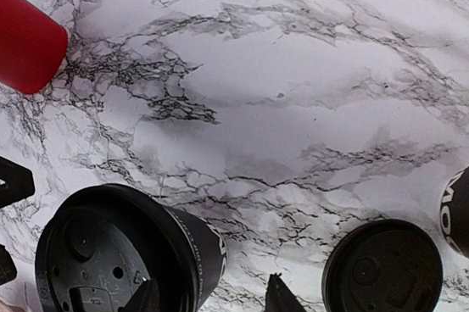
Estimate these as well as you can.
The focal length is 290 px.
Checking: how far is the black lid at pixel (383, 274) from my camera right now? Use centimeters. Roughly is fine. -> around 15 cm
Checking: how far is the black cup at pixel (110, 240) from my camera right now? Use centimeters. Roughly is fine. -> around 11 cm
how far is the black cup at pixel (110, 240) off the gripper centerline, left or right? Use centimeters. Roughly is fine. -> left: 4 cm
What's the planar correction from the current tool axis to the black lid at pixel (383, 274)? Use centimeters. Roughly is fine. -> right: 11 cm / down: 5 cm
